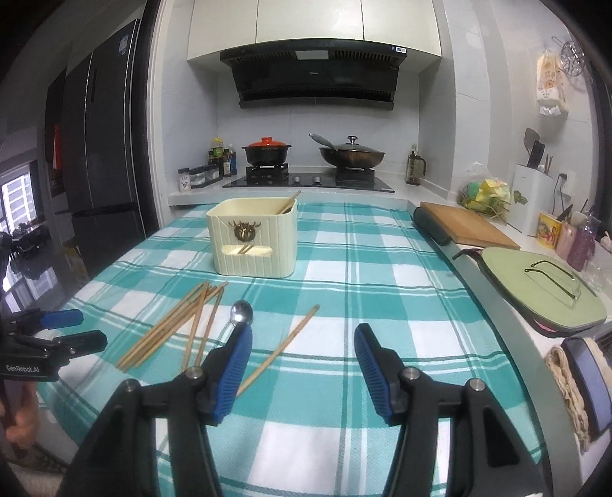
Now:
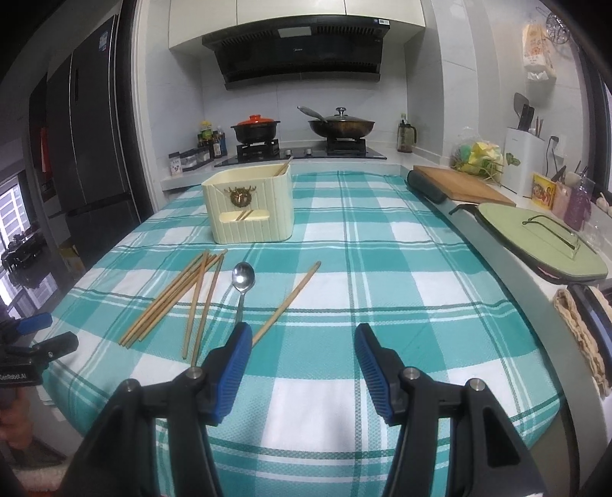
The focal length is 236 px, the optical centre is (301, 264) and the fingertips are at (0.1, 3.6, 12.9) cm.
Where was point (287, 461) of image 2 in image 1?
out of view
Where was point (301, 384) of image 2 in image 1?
[290, 428]
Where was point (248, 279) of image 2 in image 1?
[246, 318]
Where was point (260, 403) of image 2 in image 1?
[250, 443]
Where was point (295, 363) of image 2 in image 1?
[286, 408]
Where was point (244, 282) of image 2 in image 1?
[242, 321]
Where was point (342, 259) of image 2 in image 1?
[341, 303]
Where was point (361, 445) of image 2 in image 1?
[340, 490]
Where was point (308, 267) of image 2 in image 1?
[306, 310]
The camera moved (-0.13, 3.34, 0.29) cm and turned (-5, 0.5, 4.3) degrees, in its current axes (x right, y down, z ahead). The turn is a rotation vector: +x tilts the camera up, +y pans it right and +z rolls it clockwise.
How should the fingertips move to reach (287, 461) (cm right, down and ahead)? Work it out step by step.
Match in image 1: out of view, so can't triangulate
Estimated depth ≈ 13.7 cm
Right of the camera ≈ -1.1 cm
Down from the camera ≈ 15.5 cm
From the fingertips = (right, down, depth) − fingertips = (-1.1, 15.5, 13.7) − (0.1, 3.6, 12.9) = (-1.2, 11.9, 0.8) cm
Between the fingers? no
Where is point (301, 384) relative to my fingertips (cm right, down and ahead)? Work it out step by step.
Match in image 1: (290, 428)
Lens distortion: too large to triangulate
Estimated depth ≈ 20.3 cm
Right of the camera ≈ 0.0 cm
Down from the camera ≈ 11.3 cm
From the fingertips = (right, down, depth) − fingertips = (0.0, 11.3, 20.3) − (0.1, 3.6, 12.9) = (-0.1, 7.7, 7.4) cm
Between the fingers? no
